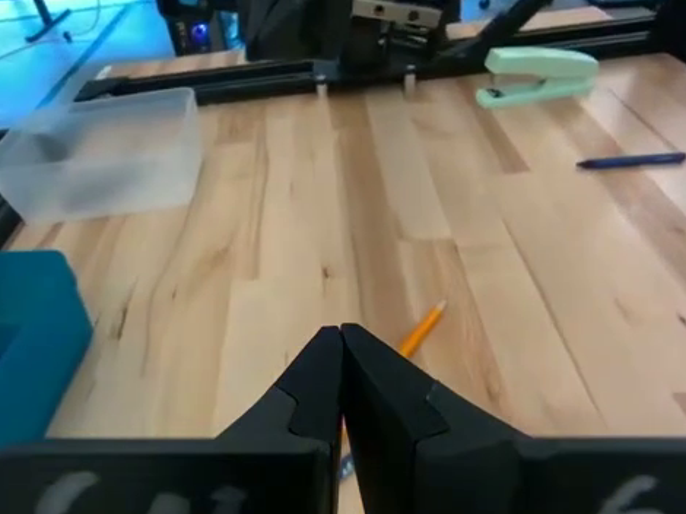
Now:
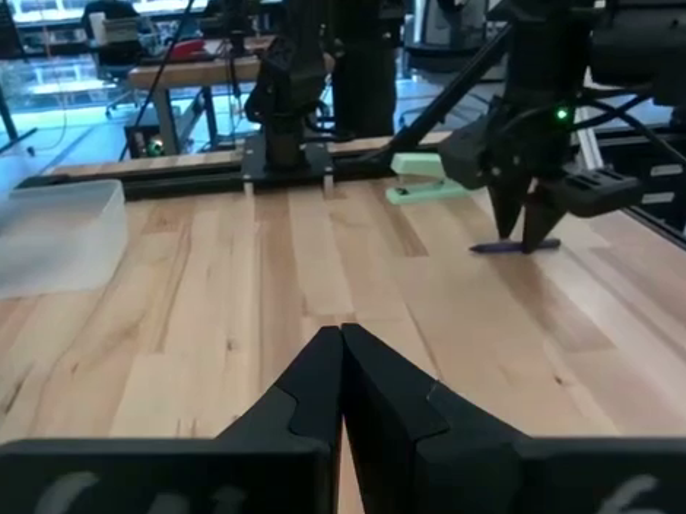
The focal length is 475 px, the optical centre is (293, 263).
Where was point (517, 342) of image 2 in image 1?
[634, 275]
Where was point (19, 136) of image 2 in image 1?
[53, 20]
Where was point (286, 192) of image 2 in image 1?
[362, 93]
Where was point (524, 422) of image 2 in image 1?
[645, 366]
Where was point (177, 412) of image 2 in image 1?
[282, 343]
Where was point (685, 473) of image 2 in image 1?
on the gripper
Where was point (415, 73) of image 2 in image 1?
out of view
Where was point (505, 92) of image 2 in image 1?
out of view
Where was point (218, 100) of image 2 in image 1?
out of view
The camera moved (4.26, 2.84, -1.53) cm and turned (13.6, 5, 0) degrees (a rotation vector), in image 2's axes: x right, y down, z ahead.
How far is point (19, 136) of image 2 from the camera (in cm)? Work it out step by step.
Same point in image 1: (53, 20)
Lens distortion: small
Corrected for the turn = (53, 20) rotated by (-13.6, -5, 0) degrees = (22, 141)
Shift in y = 141 - 136 = 5 px, too small to triangulate
Depth by eye: about 379.8 cm
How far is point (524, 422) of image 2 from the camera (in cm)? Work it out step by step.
Same point in image 1: (645, 366)
Lens distortion: small
Corrected for the turn = (645, 366) rotated by (-13.6, -5, 0) degrees = (610, 482)
Shift in x = 610 - 524 = 86 px
Pixels from centre = 610 - 293 = 317 px
Depth = (focal length * move right - pixels from centre * move ahead) / shift = (475 * 4.26 - 317 * (-1.53)) / 86 = (2023.5 - (-485.01)) / 86 = 2508.51 / 86 = 29.2 cm
